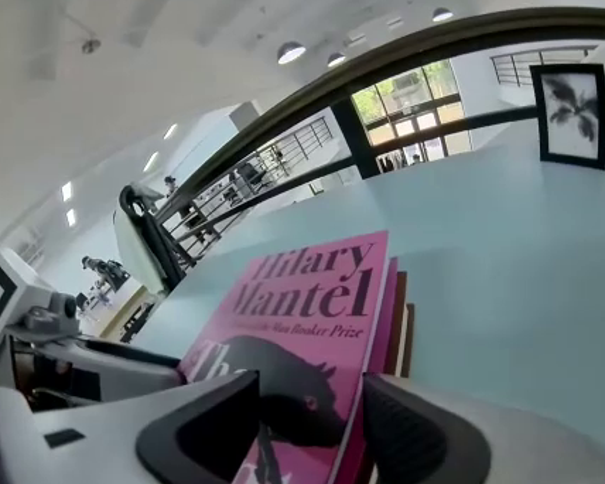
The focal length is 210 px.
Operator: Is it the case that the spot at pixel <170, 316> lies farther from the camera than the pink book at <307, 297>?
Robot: yep
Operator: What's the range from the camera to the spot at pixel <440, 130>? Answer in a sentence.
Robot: The z-distance from the camera to the spot at pixel <440, 130> is 46.9 cm.
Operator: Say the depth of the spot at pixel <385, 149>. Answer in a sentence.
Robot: Seen from the camera, the spot at pixel <385, 149> lies at a depth of 55.6 cm.
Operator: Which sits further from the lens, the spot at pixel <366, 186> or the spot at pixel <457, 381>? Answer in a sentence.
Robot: Checking the spot at pixel <457, 381> against the spot at pixel <366, 186>, the farther from the camera turns out to be the spot at pixel <366, 186>.
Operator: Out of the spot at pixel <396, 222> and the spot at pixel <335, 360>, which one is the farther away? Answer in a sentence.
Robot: Of the spot at pixel <396, 222> and the spot at pixel <335, 360>, the one farther from the camera is the spot at pixel <396, 222>.
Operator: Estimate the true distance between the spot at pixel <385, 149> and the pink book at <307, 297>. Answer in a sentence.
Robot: The segment joining the spot at pixel <385, 149> and the pink book at <307, 297> has a length of 55.8 cm.
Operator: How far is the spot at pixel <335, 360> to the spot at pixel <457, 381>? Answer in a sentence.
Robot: Taking depth into account, the spot at pixel <335, 360> and the spot at pixel <457, 381> are 9.9 cm apart.
